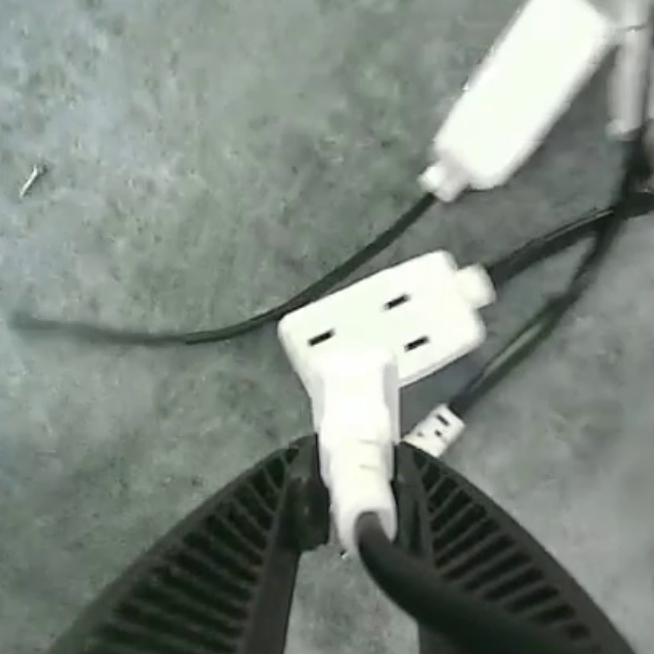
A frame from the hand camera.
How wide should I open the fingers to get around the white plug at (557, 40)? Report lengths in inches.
0.9in
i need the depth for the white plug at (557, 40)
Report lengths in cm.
17.5cm
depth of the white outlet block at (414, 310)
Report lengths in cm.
18.9cm
